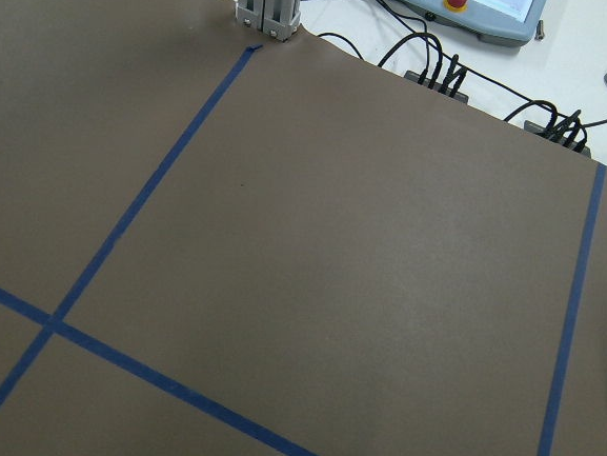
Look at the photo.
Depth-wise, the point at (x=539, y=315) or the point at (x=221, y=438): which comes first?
The point at (x=221, y=438) is nearer the lens.
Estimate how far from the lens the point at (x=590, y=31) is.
Approximately 79.1cm.
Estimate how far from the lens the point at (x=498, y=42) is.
73.7cm.
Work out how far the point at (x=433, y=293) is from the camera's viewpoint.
The point at (x=433, y=293) sits about 43.8cm away.
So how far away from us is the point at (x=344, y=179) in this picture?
I'd estimate 47.8cm.
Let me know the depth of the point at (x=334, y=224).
It's roughly 45.5cm from the lens.
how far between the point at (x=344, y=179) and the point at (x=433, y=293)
I get 13.6cm.
